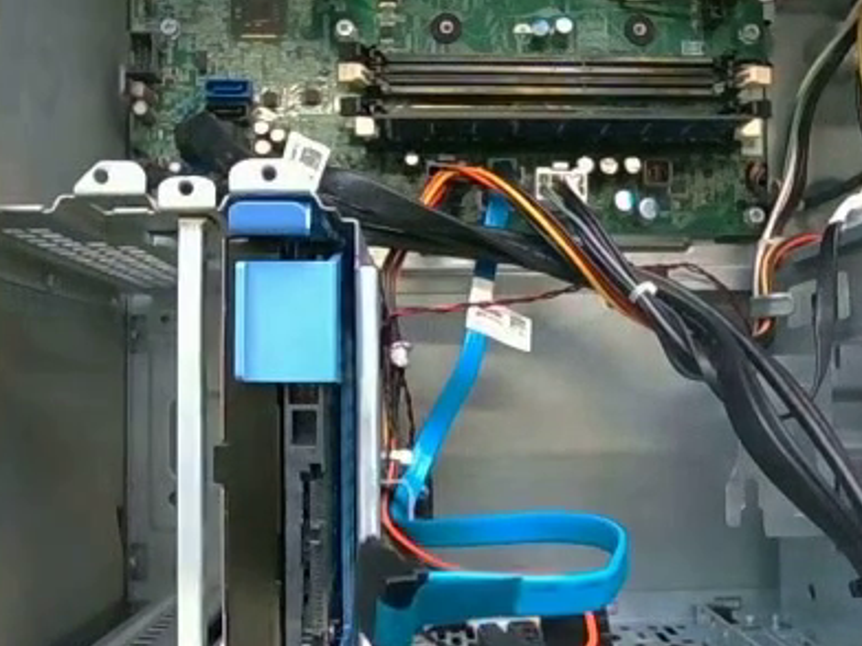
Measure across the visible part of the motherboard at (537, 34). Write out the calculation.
Real size ~ 24.0 cm
Endpoints: (133, 34), (766, 34)
Apparent size = 766 - 133 = 633 px
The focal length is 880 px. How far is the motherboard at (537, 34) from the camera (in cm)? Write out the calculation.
Depth = focal length * real size / apparent size = 880 * 24.0 / 633 = 33.4 cm
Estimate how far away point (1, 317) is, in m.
0.233
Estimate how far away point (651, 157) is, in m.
0.333
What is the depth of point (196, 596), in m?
0.187
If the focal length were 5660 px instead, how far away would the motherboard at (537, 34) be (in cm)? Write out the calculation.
Depth = focal length * real size / apparent size = 5660 * 24.0 / 633 = 214.6 cm
